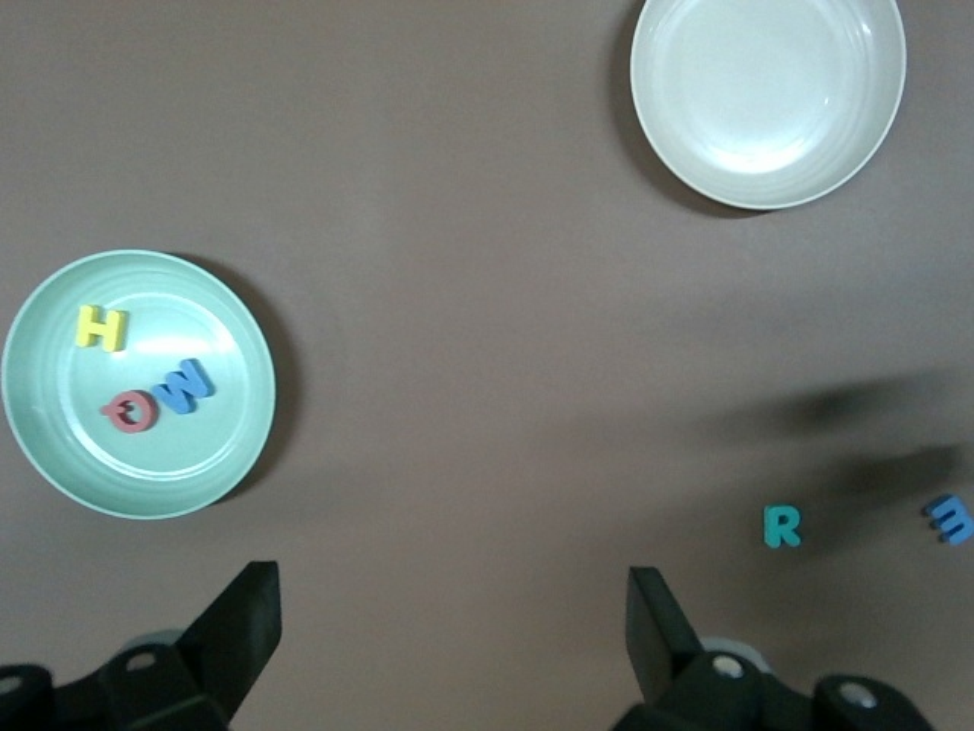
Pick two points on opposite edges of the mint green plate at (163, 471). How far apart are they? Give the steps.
Real size ≈ 19.8 cm
Edge pixels: (39, 285), (236, 482)
Size in pixels = sqrt((236 - 39)^2 + (482 - 285)^2) = 279 px
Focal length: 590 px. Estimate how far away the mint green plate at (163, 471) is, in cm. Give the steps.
Depth = focal length * real size / size in pixels = 590 * 19.8 / 279 = 41.9 cm
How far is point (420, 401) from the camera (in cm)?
46.0
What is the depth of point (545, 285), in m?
0.453
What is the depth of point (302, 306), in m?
0.450
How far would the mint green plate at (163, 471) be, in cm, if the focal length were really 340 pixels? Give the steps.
Depth = focal length * real size / size in pixels = 340 * 19.8 / 279 = 24.1 cm
